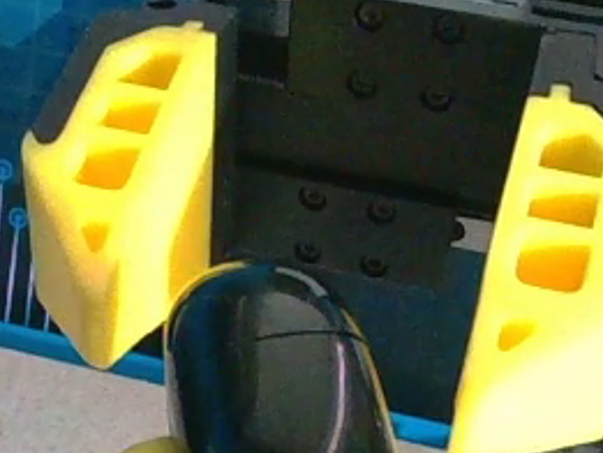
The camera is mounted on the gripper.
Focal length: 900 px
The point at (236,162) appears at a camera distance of 20.6 cm.
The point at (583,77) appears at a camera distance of 16.2 cm.
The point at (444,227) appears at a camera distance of 20.0 cm.
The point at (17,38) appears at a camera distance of 72.9 cm.
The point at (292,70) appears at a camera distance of 19.3 cm.
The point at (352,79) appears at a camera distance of 19.1 cm.
